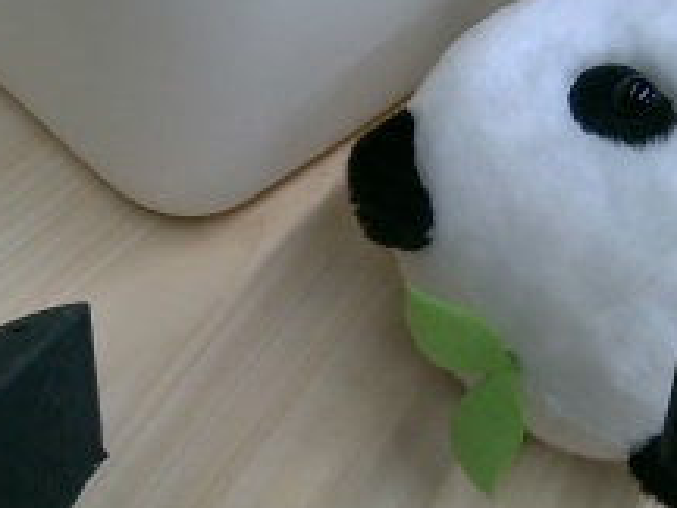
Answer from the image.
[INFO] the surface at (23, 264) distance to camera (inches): 8.4
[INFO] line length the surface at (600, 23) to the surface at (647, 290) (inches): 2.6
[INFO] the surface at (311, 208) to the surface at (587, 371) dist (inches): 4.8
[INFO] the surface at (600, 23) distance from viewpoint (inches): 6.6
